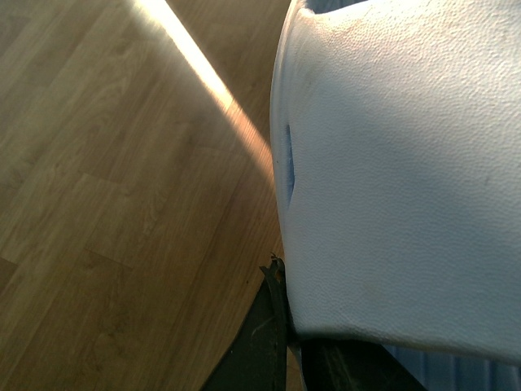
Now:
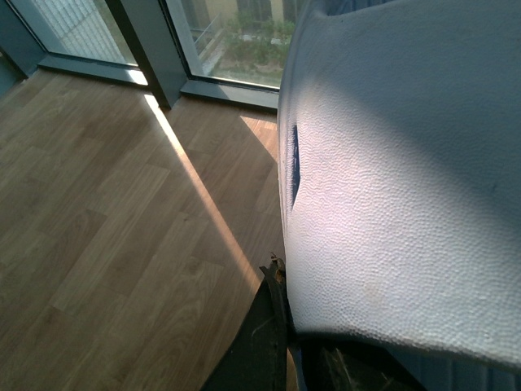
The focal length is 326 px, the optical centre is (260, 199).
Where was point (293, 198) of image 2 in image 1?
moved
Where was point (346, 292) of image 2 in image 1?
moved
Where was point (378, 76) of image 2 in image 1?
moved
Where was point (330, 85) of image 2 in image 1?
moved
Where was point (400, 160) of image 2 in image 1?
moved
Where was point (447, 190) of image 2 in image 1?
moved
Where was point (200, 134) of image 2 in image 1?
hidden
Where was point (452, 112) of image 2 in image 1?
moved
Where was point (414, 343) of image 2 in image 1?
on the gripper
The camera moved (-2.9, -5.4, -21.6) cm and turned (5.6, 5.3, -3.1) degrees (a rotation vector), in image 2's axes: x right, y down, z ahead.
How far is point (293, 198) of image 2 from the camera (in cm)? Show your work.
Same point in image 1: it moved, so can't triangulate
Estimated depth ≈ 8.2 cm
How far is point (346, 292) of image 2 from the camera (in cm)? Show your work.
Same point in image 1: it moved, so can't triangulate
Estimated depth ≈ 6.5 cm
